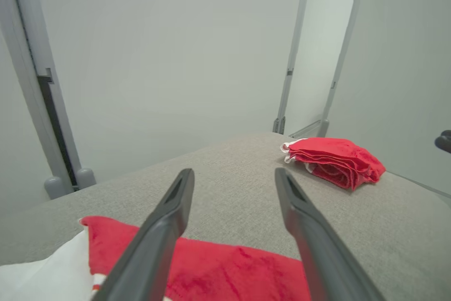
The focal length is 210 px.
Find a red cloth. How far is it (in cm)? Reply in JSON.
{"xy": [342, 162], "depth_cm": 33.7}
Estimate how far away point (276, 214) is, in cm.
27.9
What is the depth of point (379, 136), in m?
0.913
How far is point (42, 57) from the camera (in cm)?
41.8
